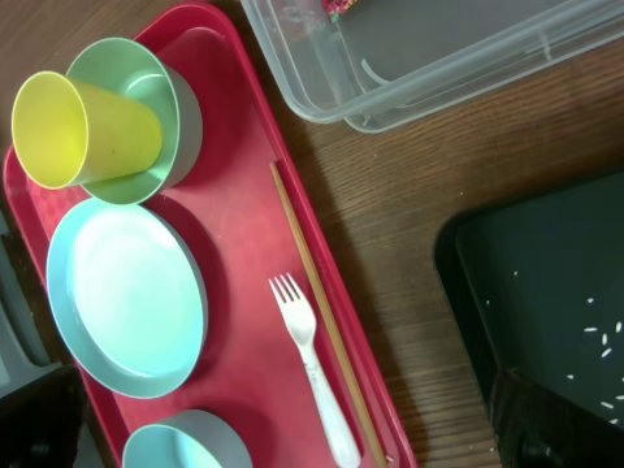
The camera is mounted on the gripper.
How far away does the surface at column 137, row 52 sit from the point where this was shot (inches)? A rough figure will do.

It's roughly 12 inches from the lens.

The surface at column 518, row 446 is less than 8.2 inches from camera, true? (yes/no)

Yes.

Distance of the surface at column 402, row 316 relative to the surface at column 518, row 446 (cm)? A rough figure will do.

Roughly 21 centimeters in a straight line.

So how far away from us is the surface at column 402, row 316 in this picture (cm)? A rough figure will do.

Around 29 centimeters.

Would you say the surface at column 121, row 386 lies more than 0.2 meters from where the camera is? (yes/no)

Yes.

